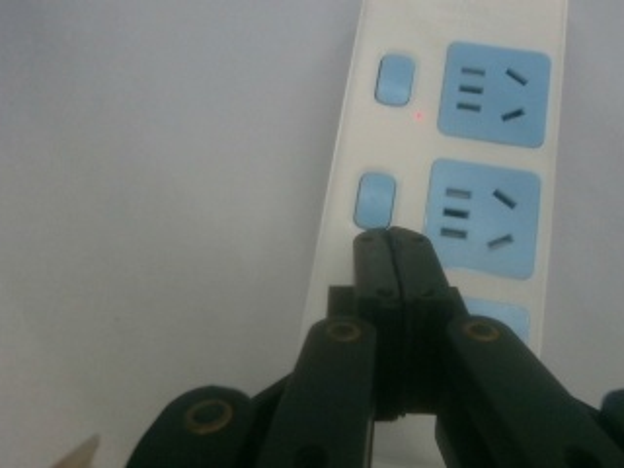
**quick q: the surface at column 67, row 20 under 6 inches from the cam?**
no

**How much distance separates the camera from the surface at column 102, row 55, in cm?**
18.5 centimetres

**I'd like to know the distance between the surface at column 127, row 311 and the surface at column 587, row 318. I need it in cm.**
16.9 centimetres

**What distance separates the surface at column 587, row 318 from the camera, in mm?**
145 millimetres

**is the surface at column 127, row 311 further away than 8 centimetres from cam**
yes

